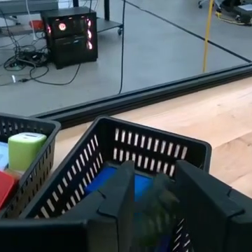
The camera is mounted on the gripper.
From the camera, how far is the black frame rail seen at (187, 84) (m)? 0.36 m
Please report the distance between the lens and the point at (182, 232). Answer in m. 0.17 m
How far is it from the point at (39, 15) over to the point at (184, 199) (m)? 2.74 m
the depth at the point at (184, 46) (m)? 2.77 m
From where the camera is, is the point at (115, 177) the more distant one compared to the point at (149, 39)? No
